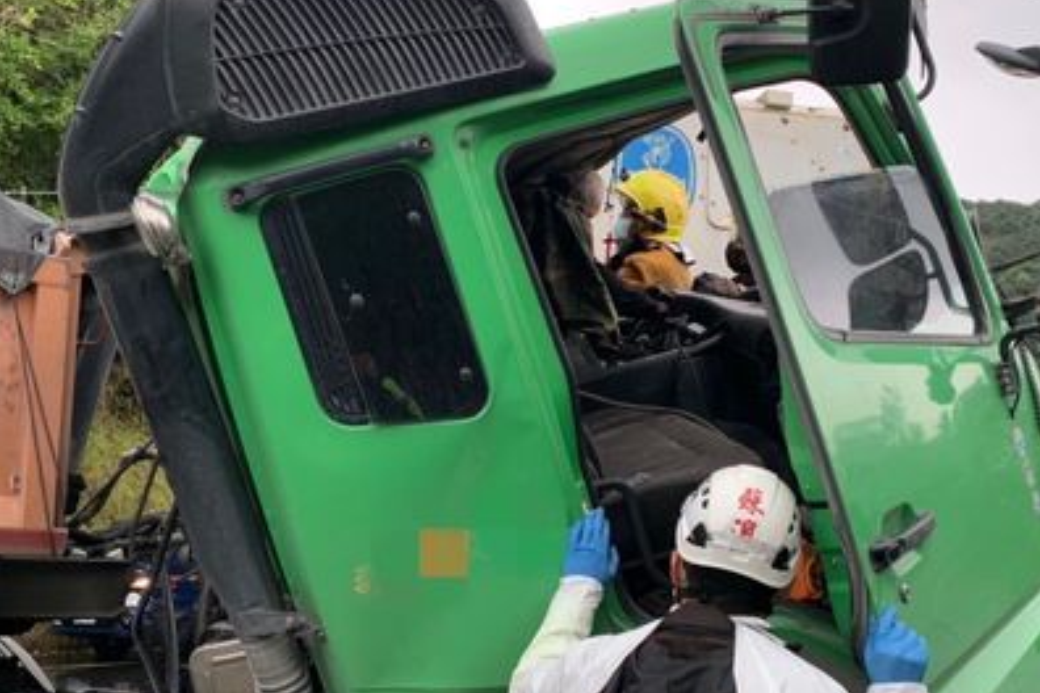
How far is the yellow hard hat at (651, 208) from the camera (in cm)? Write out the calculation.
Endpoints: (655, 168), (655, 238)
Physical size ≈ 20.0 cm
Size in pixels = 238 − 168 = 70 px
Focal length ≈ 1340 px
Distance = focal length × physical size ÷ size in pixels = 1340 × 20.0 ÷ 70 = 382.9 cm
